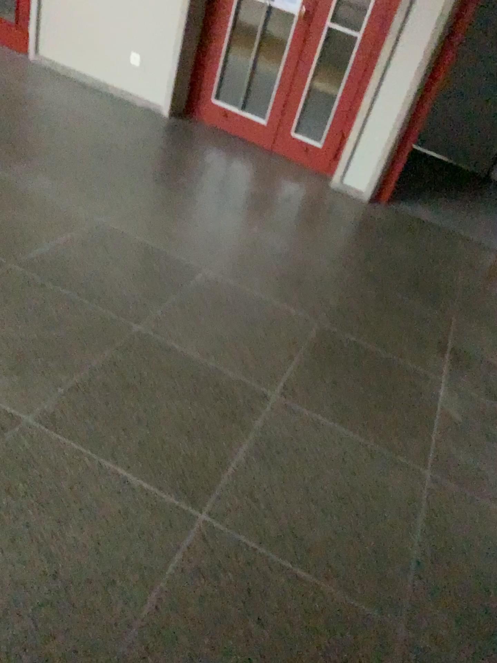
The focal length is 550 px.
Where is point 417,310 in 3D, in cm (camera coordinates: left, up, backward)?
(-101, 8, -328)

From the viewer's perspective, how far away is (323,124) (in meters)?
4.60

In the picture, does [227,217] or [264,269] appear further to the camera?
[227,217]

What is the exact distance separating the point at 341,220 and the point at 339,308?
1271 mm

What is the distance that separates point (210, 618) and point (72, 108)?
4135 millimetres

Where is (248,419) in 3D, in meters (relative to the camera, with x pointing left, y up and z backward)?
(0.00, -0.37, -2.15)

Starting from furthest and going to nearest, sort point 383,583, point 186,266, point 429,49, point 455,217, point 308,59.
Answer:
1. point 455,217
2. point 308,59
3. point 429,49
4. point 186,266
5. point 383,583

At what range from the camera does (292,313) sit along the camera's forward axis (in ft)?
9.43

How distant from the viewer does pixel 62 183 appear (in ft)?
10.9

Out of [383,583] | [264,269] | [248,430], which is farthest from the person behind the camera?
[264,269]

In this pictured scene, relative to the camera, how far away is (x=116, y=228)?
10.1ft

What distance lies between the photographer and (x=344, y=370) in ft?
8.50

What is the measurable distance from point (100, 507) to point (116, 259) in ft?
4.87

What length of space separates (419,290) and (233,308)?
1406mm

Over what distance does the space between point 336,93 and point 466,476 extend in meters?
3.37

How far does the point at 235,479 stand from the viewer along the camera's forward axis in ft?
6.24

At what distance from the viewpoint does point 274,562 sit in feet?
5.51

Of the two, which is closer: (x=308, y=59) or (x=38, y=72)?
(x=308, y=59)

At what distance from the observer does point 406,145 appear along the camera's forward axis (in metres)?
4.32

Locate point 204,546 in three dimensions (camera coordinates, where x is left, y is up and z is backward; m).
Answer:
(0.13, -0.68, -1.67)

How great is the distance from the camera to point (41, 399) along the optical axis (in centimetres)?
195

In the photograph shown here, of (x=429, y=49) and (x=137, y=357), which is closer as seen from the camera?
(x=137, y=357)

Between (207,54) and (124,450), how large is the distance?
13.3 ft
